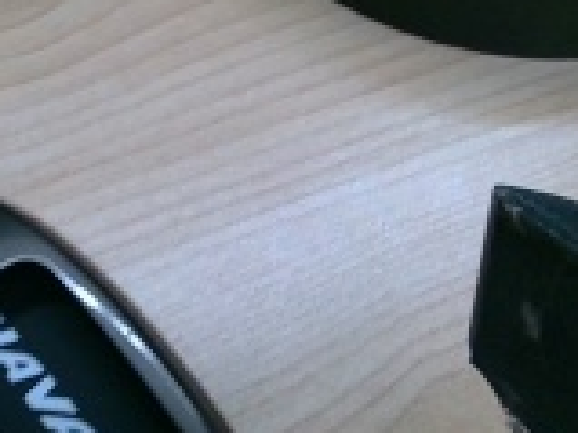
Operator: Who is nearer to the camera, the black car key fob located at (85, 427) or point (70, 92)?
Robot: The black car key fob located at (85, 427).
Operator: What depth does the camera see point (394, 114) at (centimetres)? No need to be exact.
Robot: Roughly 19 cm.
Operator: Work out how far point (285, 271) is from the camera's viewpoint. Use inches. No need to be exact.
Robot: Roughly 6 in.
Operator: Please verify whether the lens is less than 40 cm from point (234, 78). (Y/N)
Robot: Y.
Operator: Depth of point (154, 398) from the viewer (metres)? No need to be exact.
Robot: Roughly 0.12 m.
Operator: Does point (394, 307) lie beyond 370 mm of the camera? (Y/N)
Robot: N.
